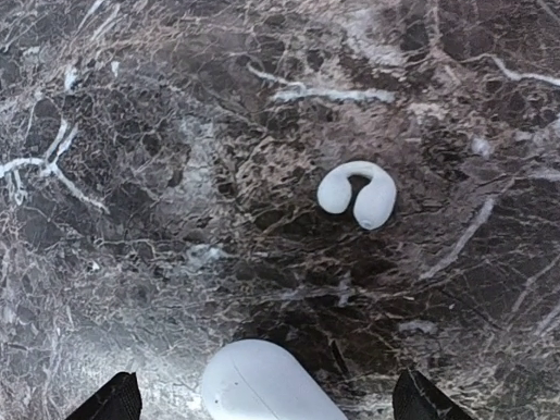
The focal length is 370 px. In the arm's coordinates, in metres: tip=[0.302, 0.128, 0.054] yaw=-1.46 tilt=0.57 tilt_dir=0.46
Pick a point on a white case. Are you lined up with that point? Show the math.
White case: pixel (276, 407)
Where the gripper would land: (284, 366)
Error right in the image ≈ -0.002 m
Error up in the image ≈ -0.014 m
Image right, in the arm's axes = (cos(yaw), sin(yaw)) = (cos(-1.46), sin(-1.46)) = (0.111, -0.994)
Image up, in the arm's axes = (-sin(yaw), cos(yaw)) = (0.994, 0.111)
Move = error right * image right + error up * image up = -0.002 * (0.111, -0.994) + (-0.014) * (0.994, 0.111) = (-0.014, 0.000) m
Target = tip + move = (0.302, 0.128) + (-0.014, 0.000) = (0.288, 0.128) m
Distance to move = sqrt((-0.014)^2 + 0.000^2) = 0.014 m
Lined up (within 0.02 m)? 0.014 < 0.02, so yes
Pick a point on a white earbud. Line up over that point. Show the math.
White earbud: pixel (358, 193)
Where the gripper would land: (284, 366)
Error right in the image ≈ 0.025 m
Error up in the image ≈ 0.060 m
Image right, in the arm's axes = (cos(yaw), sin(yaw)) = (cos(-1.46), sin(-1.46)) = (0.111, -0.994)
Image up, in the arm's axes = (-sin(yaw), cos(yaw)) = (0.994, 0.111)
Move = error right * image right + error up * image up = 0.025 * (0.111, -0.994) + 0.060 * (0.994, 0.111) = (0.062, -0.018) m
Target = tip + move = (0.302, 0.128) + (0.062, -0.018) = (0.364, 0.110) m
Distance to move = sqrt(0.062^2 + (-0.018)^2) = 0.065 m
Already lined up (within 0.02 m)? 0.065 >= 0.02, so no
